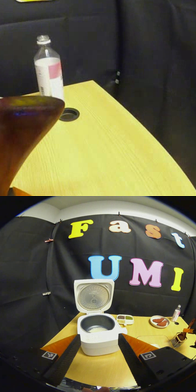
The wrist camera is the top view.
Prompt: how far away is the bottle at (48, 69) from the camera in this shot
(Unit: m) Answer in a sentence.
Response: From the viewpoint of this photo, the bottle at (48, 69) is 0.386 m away.

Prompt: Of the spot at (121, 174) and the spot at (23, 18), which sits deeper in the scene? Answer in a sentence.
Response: Comparing how far the spot at (121, 174) and the spot at (23, 18) are from the camera, the farther is the spot at (23, 18).

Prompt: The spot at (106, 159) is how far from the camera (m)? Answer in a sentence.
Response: Looking through the camera, the spot at (106, 159) is about 0.315 m away.

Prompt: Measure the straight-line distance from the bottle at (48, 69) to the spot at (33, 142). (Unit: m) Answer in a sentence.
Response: The vector from the bottle at (48, 69) to the spot at (33, 142) has a length of 0.331 m.

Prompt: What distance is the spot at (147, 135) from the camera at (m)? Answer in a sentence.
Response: The estimated depth of the spot at (147, 135) from the camera is 0.375 m.

